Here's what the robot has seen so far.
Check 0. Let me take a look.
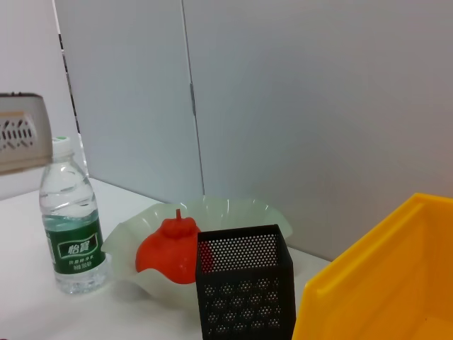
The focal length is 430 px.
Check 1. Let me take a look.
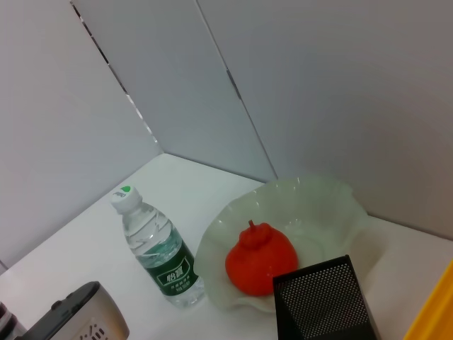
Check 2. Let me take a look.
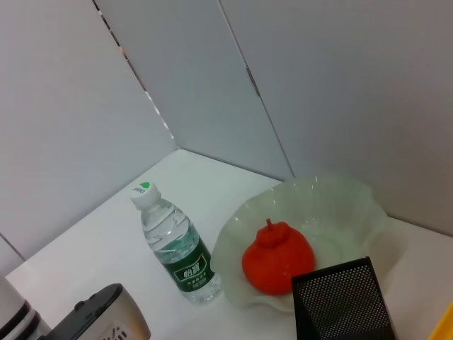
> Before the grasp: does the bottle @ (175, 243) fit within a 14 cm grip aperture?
Yes
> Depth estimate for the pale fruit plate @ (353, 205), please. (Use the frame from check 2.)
Around 53.3 cm
